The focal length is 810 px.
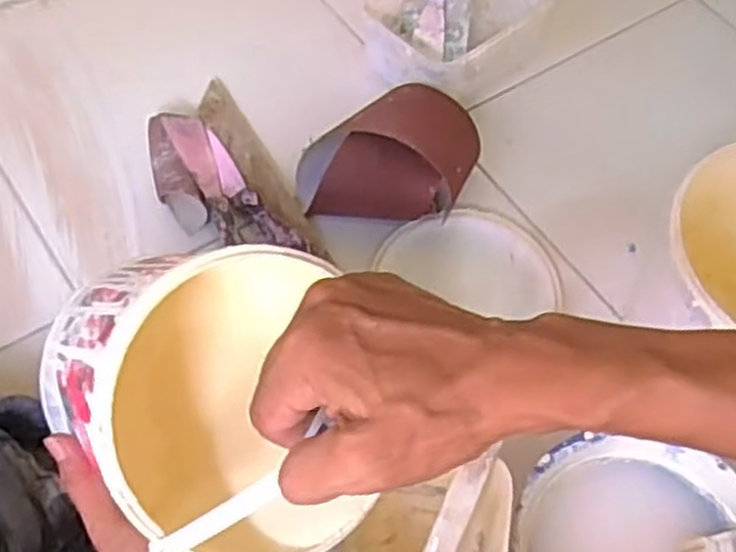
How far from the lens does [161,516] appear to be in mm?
467

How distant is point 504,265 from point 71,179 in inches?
17.03

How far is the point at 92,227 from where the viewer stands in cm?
78.8

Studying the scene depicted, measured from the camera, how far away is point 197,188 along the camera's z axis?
782 millimetres

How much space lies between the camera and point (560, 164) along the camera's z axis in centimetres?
86.0

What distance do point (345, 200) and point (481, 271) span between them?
14.5cm

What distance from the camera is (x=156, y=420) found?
490 millimetres

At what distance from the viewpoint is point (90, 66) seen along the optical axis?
89.2 centimetres

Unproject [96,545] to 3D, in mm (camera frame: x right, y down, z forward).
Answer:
(-153, 153, 474)

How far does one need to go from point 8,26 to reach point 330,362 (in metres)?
0.777

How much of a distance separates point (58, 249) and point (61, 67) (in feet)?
0.766

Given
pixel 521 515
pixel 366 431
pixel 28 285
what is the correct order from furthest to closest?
pixel 28 285
pixel 521 515
pixel 366 431

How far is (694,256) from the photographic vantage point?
76.6cm

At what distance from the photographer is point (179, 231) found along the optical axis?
0.791 meters

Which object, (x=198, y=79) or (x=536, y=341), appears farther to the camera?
(x=198, y=79)

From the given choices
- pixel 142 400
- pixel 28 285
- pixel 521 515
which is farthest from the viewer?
pixel 28 285

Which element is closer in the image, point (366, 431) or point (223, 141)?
point (366, 431)

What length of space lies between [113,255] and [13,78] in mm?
257

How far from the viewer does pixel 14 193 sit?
31.74 inches

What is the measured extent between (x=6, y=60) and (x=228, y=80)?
0.770 ft

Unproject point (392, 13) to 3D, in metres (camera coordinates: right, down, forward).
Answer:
(0.027, -0.286, 0.884)

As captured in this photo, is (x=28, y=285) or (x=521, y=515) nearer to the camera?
(x=521, y=515)

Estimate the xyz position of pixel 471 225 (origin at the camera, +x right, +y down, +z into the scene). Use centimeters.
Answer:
(10.2, -5.0, 79.2)
